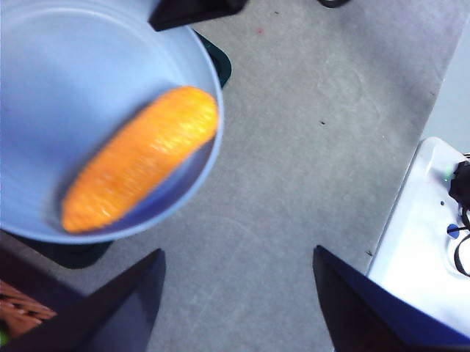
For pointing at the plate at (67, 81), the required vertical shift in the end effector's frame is up.
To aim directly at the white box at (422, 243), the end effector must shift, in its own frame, down.
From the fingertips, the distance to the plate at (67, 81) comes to 7.6 in.
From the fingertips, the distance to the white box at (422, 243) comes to 14.4 in.
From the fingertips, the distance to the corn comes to 5.6 in.
